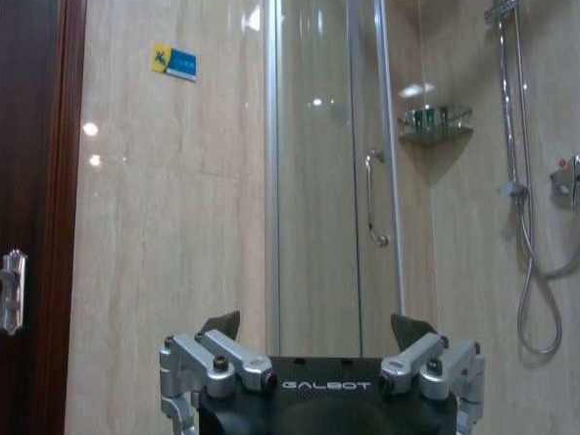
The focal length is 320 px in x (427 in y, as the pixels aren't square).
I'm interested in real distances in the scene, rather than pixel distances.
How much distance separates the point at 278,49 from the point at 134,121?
1.663ft

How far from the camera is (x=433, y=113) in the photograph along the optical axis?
1.411 metres

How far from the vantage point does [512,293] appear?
1176 millimetres

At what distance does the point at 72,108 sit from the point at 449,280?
1434 mm

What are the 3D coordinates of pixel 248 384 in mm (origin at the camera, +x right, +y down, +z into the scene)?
(-17, 53, 137)

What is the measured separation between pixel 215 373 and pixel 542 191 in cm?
137.2

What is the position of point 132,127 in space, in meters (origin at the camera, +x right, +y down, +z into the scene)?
(-0.423, -0.183, 0.879)

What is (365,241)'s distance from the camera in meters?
0.700

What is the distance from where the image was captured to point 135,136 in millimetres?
880

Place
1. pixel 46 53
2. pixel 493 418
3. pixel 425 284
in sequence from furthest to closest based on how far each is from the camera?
1. pixel 425 284
2. pixel 493 418
3. pixel 46 53

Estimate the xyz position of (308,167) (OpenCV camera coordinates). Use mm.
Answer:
(54, -107, 893)

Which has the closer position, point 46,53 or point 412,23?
point 46,53

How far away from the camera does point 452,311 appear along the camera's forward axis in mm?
1369

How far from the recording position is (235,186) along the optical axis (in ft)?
3.304

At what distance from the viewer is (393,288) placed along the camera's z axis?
0.656m

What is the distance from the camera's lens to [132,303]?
2.740ft

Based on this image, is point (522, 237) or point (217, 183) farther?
point (522, 237)

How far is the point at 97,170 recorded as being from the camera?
0.828 meters

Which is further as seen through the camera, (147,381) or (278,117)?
(278,117)

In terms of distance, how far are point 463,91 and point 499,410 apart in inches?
39.26

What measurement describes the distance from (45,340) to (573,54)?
5.555 ft

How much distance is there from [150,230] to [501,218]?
1.264 metres

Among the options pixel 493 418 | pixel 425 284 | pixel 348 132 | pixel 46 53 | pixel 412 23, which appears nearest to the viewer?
pixel 348 132
